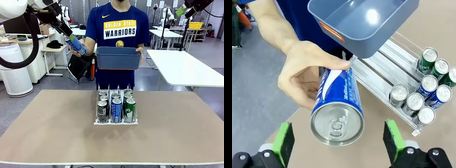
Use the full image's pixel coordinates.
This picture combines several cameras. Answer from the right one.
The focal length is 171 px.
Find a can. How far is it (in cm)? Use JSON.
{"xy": [337, 103], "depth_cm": 16.9}
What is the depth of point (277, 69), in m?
1.817
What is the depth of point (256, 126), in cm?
158.6
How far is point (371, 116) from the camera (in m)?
0.578
